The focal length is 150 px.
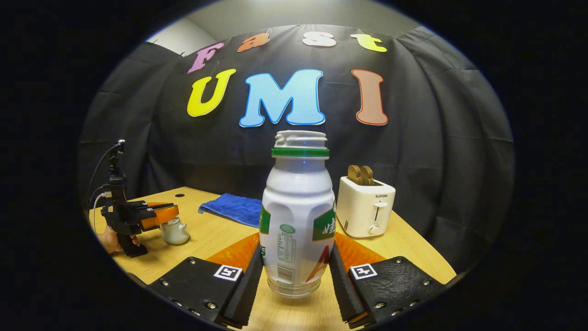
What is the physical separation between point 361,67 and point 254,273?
84.7 centimetres

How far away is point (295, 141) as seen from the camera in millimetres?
85

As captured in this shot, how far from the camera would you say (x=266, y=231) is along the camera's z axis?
90mm

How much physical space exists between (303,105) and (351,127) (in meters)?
0.22

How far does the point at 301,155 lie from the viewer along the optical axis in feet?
0.27

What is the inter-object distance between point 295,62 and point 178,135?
30.21 inches

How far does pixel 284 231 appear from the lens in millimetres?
82

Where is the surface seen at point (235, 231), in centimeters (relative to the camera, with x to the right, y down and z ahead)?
(-17.6, 21.3, 37.7)

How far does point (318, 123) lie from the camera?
0.54 metres

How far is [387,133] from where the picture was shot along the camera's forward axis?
527 millimetres

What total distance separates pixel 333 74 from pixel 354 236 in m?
0.72

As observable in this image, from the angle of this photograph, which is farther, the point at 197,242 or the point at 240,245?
the point at 197,242

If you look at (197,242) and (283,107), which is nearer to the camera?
(197,242)

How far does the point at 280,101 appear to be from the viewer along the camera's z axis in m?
0.55

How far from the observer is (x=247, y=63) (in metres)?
0.56

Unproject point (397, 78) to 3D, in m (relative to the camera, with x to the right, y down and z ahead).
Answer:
(0.531, -0.529, 0.466)
